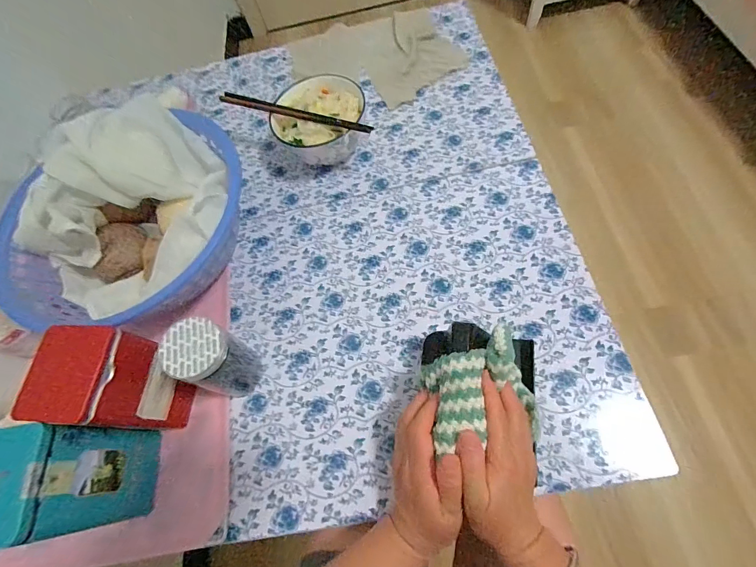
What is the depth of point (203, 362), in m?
0.342
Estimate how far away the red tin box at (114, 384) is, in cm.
36.5
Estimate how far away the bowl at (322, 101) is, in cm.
52.4
